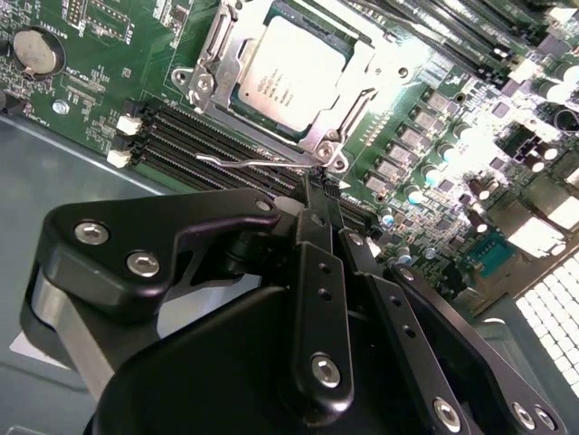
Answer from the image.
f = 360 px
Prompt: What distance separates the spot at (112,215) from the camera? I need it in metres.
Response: 0.078 metres

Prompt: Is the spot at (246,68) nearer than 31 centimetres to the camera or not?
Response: yep

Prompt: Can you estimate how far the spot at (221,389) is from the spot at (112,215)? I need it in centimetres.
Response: 4.4 centimetres

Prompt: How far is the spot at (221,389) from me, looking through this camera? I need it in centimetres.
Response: 6.0 centimetres

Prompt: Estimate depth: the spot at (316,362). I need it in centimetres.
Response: 6.5 centimetres

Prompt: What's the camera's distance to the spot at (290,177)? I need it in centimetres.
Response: 20.0 centimetres

